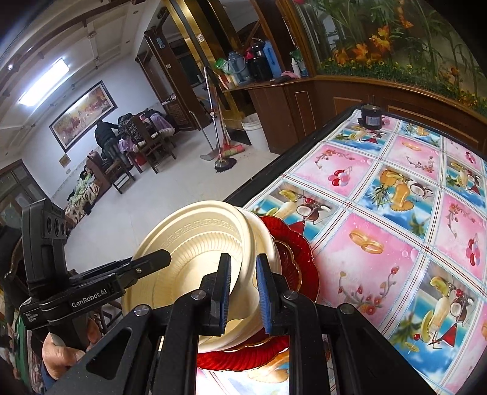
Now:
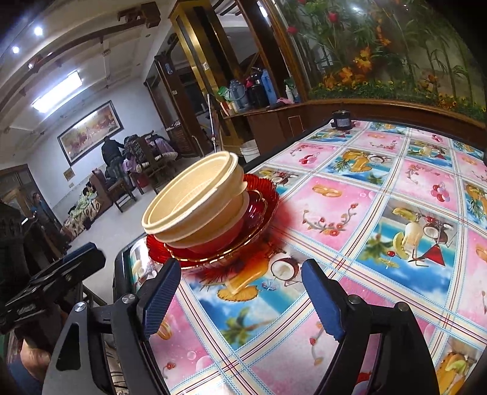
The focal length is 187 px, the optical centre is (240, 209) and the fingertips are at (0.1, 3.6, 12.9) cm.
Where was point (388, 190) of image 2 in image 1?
[430, 247]
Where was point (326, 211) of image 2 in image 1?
[365, 276]
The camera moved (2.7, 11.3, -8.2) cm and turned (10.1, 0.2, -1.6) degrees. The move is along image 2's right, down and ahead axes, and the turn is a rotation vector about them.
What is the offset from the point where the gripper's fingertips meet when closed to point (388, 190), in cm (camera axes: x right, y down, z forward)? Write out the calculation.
In image 1: (430, 247)
Lens distortion: too large to triangulate
Depth by eye ≈ 22.1 cm
Right of the camera ≈ 22.9 cm
Down from the camera ≈ -3.1 cm
Offset = (right, down, depth) - fingertips = (22.9, -3.1, 22.1) - (0.1, 3.6, 12.9) = (22.8, -6.7, 9.2) cm
Is that point where the fingertips would close? no
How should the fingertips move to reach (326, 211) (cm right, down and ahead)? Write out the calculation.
In image 1: (365, 276)
Lens distortion: too large to triangulate
Depth by eye ≈ 24.3 cm
Right of the camera ≈ 12.1 cm
Down from the camera ≈ 0.2 cm
Offset = (right, down, depth) - fingertips = (12.1, 0.2, 24.3) - (0.1, 3.6, 12.9) = (12.0, -3.4, 11.4) cm
Is that point where the fingertips would close? no
